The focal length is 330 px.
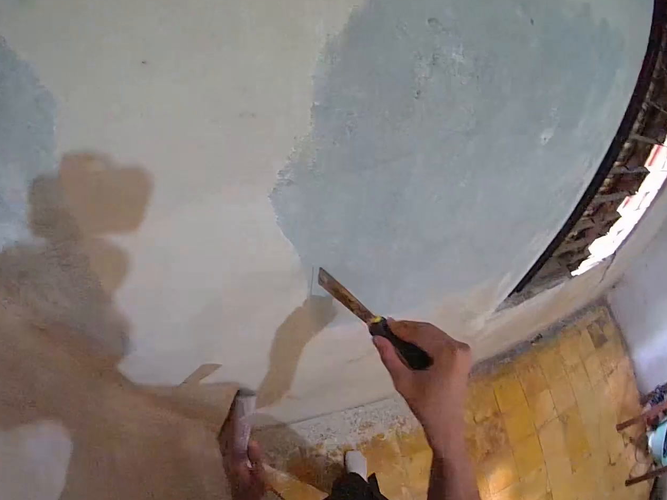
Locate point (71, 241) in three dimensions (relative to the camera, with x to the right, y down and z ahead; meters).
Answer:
(-0.250, -0.012, 0.240)

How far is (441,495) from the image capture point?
31.8 centimetres

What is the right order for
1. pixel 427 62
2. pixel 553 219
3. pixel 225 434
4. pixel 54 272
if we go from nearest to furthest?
1. pixel 427 62
2. pixel 54 272
3. pixel 225 434
4. pixel 553 219

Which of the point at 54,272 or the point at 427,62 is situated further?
the point at 54,272

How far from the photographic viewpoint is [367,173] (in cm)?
30.3

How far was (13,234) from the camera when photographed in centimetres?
19.2

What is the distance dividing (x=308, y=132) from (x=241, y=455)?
0.45 m

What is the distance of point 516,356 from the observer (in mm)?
1646

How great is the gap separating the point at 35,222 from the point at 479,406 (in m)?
1.90

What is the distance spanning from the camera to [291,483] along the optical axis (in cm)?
114.3

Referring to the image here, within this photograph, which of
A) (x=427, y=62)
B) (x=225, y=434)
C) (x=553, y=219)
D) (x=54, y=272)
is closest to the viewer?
(x=427, y=62)

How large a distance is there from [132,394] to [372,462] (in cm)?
120.7

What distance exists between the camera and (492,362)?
1647mm

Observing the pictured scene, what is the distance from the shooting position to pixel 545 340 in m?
1.67

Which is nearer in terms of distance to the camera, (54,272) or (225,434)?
(54,272)

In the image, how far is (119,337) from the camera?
0.40 m

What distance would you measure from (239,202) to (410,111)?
17.4cm

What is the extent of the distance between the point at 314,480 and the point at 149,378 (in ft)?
3.52

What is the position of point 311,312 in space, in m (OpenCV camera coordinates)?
(-0.033, 0.098, 0.502)

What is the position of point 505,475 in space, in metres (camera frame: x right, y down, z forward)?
(0.961, 1.101, 1.198)

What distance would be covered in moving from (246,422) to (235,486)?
0.415ft

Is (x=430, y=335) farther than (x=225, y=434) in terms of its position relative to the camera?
No

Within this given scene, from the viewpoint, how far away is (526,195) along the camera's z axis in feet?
1.42
